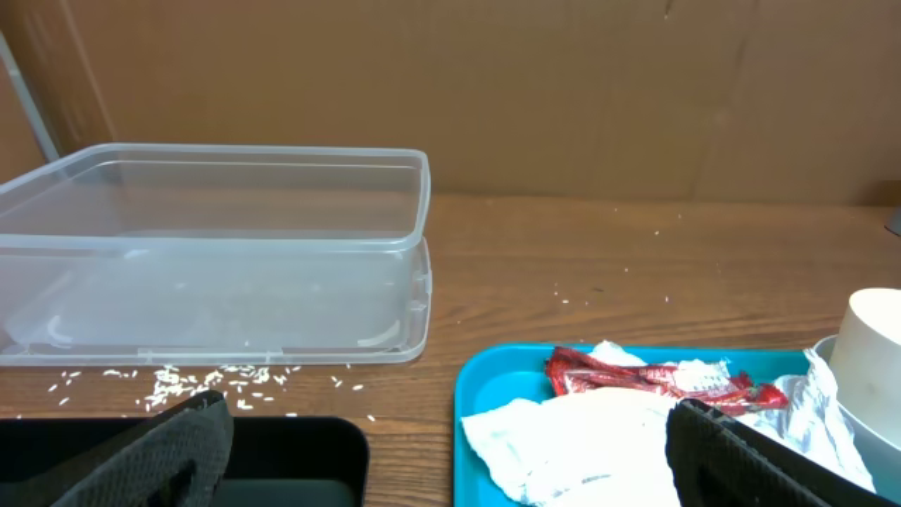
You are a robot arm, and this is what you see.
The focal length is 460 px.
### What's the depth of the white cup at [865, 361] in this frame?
about 0.249 meters

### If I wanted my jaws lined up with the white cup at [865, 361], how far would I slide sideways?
0.227 meters right

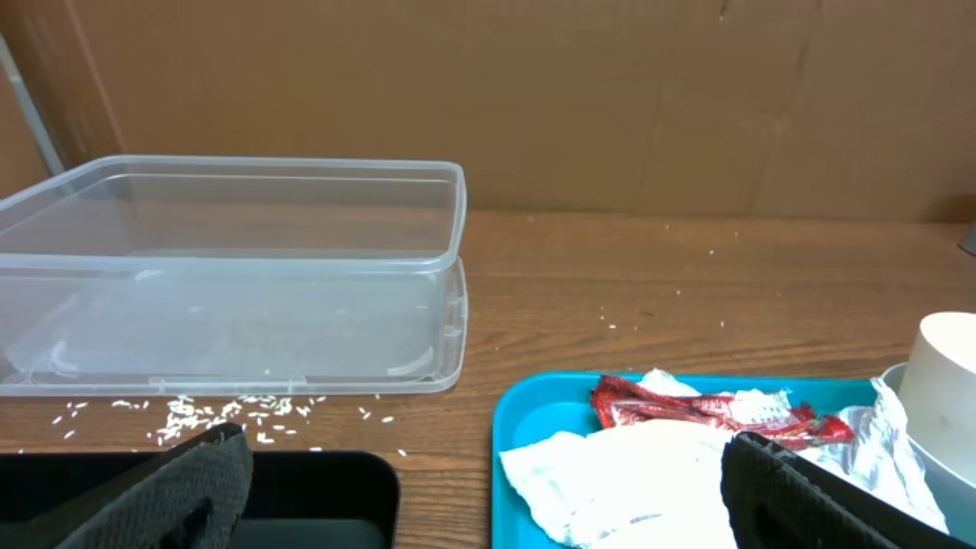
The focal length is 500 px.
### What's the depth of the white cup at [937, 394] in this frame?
about 0.249 meters

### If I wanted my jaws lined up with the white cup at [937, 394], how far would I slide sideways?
0.227 meters right

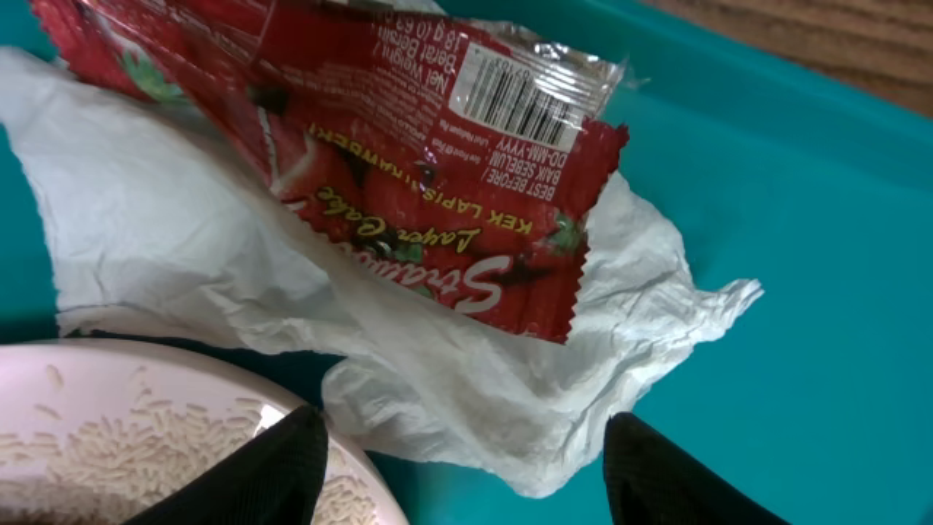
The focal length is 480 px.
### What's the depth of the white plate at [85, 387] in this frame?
about 0.131 meters

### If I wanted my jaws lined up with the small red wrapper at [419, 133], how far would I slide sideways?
0.011 meters left

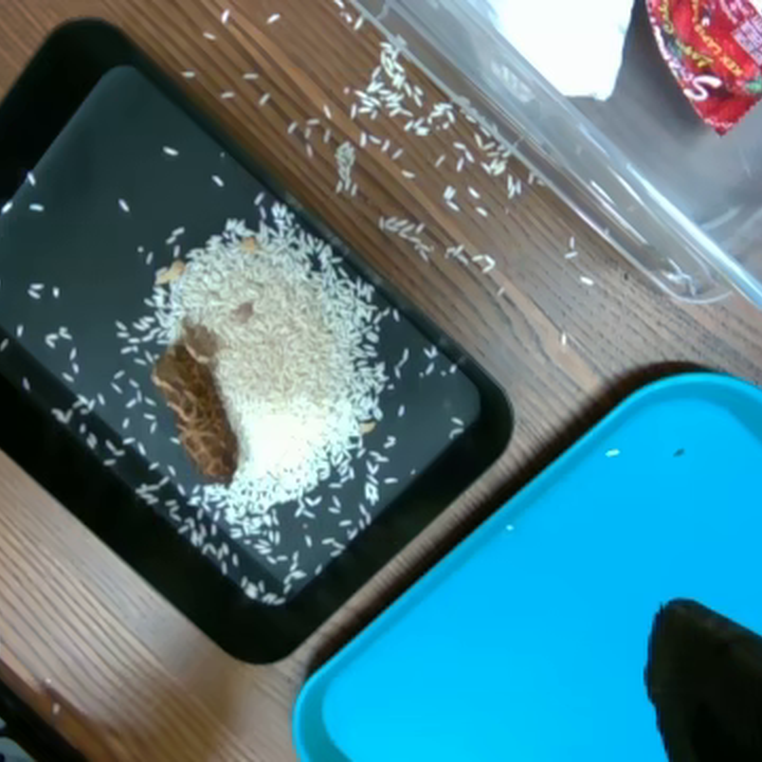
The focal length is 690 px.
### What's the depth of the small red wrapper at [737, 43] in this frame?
about 0.277 meters

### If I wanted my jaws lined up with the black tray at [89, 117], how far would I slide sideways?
0.113 meters left

